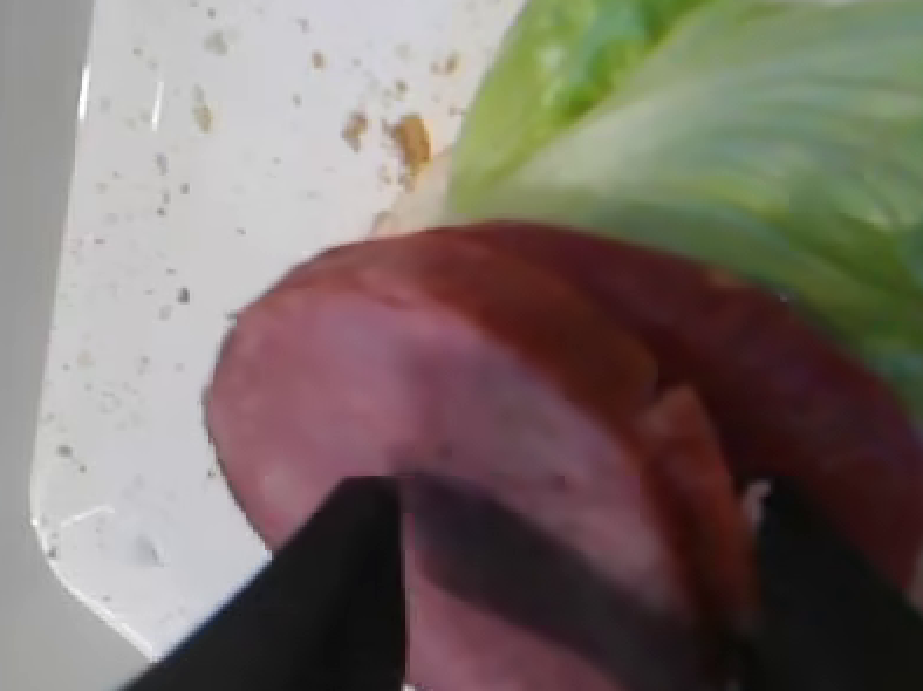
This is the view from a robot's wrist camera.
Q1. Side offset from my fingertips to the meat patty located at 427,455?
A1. left by 1.4 cm

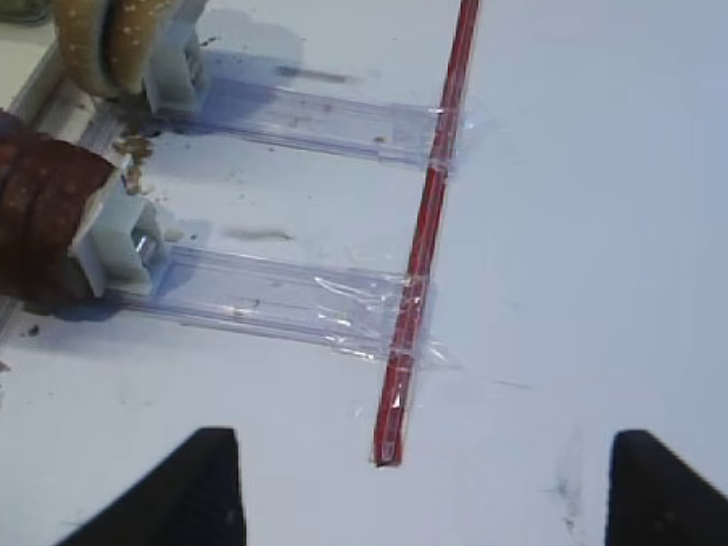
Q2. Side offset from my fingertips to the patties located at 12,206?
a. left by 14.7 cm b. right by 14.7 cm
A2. a.

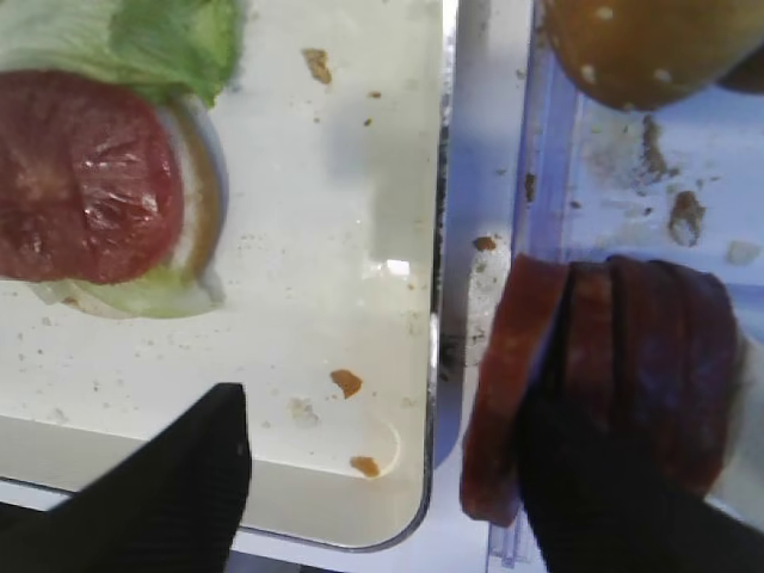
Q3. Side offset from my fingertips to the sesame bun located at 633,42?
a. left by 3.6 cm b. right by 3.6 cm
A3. b.

